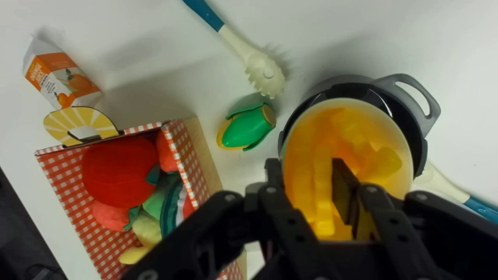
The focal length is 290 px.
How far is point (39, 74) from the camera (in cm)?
35.4
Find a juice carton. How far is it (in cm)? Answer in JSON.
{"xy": [64, 79], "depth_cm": 35.6}
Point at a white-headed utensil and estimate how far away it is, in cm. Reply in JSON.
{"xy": [266, 74], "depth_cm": 31.2}
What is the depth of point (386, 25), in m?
0.273
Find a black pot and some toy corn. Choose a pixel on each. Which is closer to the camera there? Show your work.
Black pot: pixel (346, 90), depth ≈ 23.0 cm
Toy corn: pixel (249, 130), depth ≈ 31.2 cm
Depths: 23.0 < 31.2
Answer: black pot
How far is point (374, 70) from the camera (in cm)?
29.1
